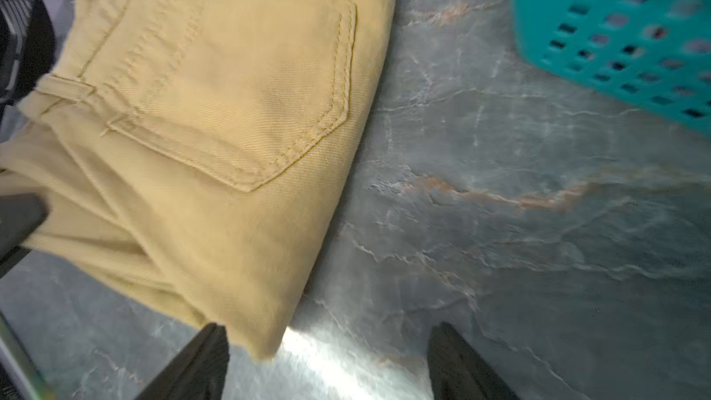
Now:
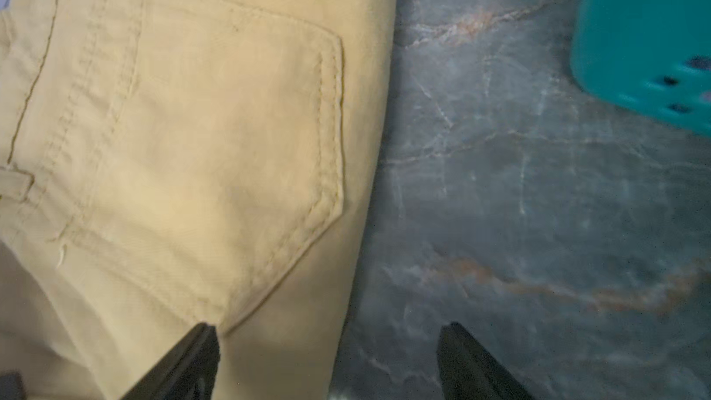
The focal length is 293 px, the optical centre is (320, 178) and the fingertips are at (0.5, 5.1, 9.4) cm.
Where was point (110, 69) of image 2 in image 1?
[179, 19]
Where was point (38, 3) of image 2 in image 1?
out of view
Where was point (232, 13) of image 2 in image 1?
out of view
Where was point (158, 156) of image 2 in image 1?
[212, 80]
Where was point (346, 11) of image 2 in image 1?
out of view
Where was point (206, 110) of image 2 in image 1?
[252, 49]
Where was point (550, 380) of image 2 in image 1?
[484, 256]
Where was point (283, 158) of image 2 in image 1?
[307, 82]
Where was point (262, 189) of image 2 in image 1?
[290, 101]
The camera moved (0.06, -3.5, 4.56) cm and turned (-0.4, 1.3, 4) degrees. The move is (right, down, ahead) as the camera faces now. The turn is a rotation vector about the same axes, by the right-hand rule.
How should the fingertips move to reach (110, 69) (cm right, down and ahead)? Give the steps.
Same point in image 1: (179, 19)
Lens distortion: small
Corrected for the turn = (179, 19) rotated by (0.4, -1.3, -4) degrees = (159, 25)
Disparity in x = 159 - 110 = 49 px
Pixels from centre = 159 - 320 = -161 px
Depth = (focal length * move right - pixels from centre * move ahead) / disparity = (293 * 0.06 - (-161) * 4.56) / 49 = (17.58 - (-734.16)) / 49 = 751.74 / 49 = 15.3 cm
Right of the camera: about -11.0 cm
Down from the camera: about -5.3 cm
From the fingertips = (right, down, depth) - fingertips = (-11.0, -5.3, 15.3) - (0.5, 5.1, 9.4) = (-11.5, -10.4, 5.9) cm
Would closing now pinch that exact spot? no
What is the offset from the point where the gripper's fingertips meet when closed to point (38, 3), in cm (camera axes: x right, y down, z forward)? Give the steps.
Same point in image 1: out of view, so can't triangulate
Estimated depth: about 18.0 cm
Right of the camera: about -17.4 cm
Down from the camera: about -10.0 cm
From the fingertips = (right, down, depth) - fingertips = (-17.4, -10.0, 18.0) - (0.5, 5.1, 9.4) = (-17.9, -15.1, 8.6) cm
Would closing now pinch that exact spot? no
